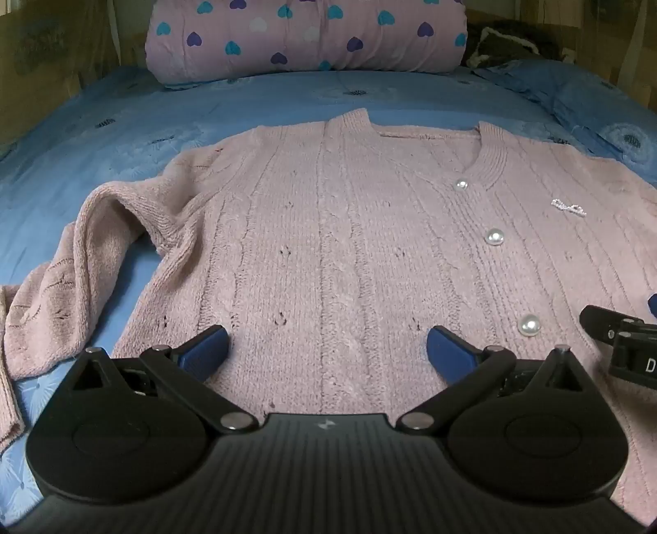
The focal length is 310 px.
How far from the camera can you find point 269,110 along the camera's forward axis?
1.443ft

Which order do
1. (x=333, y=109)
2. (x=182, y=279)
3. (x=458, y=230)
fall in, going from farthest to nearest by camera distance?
(x=333, y=109) > (x=458, y=230) > (x=182, y=279)

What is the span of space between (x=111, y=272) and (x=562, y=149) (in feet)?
1.59

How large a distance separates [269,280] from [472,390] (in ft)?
0.42

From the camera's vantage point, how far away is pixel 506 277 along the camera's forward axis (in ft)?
0.53

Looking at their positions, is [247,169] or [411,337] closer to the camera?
[411,337]

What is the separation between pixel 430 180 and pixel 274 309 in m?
0.17

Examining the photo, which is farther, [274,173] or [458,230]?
[274,173]

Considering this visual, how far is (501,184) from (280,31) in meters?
0.64

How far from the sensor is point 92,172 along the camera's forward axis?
32.7cm

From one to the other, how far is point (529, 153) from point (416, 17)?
524 millimetres

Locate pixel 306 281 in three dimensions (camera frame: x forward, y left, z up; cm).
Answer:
(17.2, 1.2, -1.2)

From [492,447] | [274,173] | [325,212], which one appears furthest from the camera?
[274,173]

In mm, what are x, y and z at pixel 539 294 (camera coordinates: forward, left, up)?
(150, -123, -21)

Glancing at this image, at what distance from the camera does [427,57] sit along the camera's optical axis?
63.8 cm

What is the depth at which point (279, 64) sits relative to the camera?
0.66 m

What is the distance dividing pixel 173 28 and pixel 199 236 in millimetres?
730

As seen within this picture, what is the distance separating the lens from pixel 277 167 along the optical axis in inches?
10.67

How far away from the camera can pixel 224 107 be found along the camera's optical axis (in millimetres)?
485

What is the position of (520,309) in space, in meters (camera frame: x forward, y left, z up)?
(0.143, -0.105, -0.027)

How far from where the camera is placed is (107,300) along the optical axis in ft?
0.55

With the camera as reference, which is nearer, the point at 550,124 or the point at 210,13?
the point at 550,124

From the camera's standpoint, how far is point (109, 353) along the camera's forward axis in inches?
5.39
